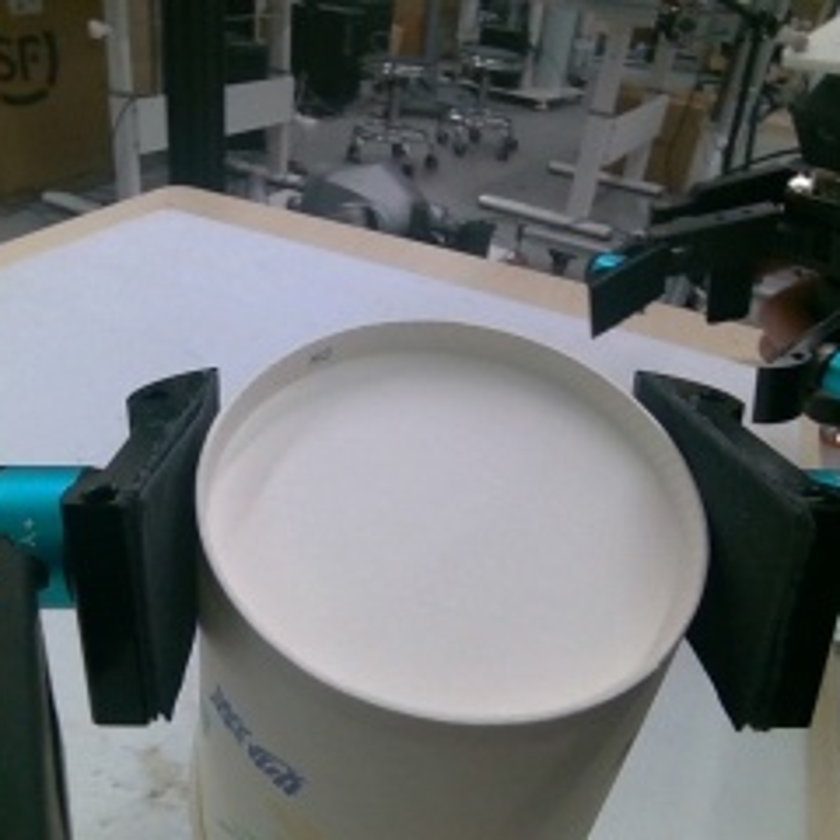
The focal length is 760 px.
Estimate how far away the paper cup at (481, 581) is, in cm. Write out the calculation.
Actual span ≈ 5.2 cm
Edges: (203, 579), (700, 584)
Span in the image = sqrt((700 - 203)^2 + (584 - 579)^2) = 497 px
Depth = focal length * actual span / span in the image = 760 * 5.2 / 497 = 8.0 cm
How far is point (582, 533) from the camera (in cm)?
8.5
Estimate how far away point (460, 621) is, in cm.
7.7
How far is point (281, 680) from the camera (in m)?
0.072
